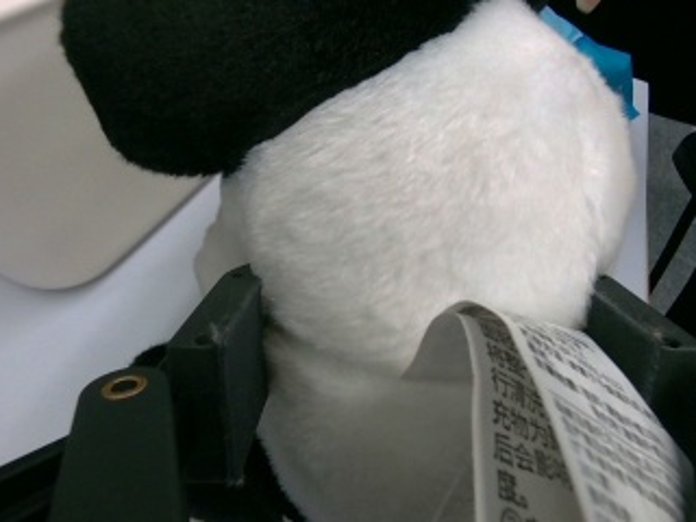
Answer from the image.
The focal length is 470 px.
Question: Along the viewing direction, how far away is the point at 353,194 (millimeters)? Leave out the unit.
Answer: 87

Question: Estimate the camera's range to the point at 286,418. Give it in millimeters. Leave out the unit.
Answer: 100

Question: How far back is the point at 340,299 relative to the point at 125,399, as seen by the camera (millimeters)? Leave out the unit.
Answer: 26

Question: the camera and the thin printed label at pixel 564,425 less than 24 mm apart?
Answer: No

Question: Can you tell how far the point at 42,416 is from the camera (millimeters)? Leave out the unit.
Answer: 226

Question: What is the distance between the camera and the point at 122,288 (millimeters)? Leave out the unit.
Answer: 268

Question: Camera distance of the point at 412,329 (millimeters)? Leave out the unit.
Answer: 87

